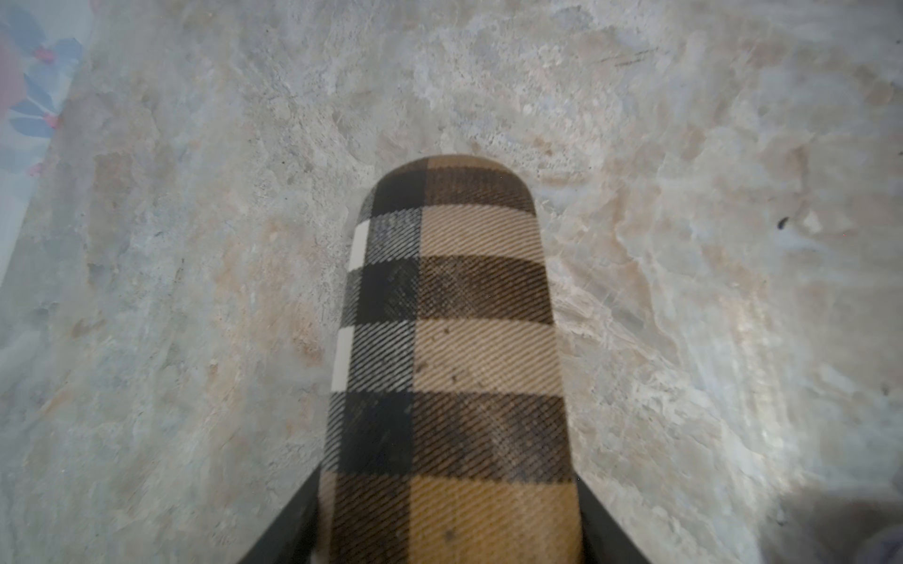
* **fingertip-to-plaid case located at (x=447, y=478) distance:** 0.030m.
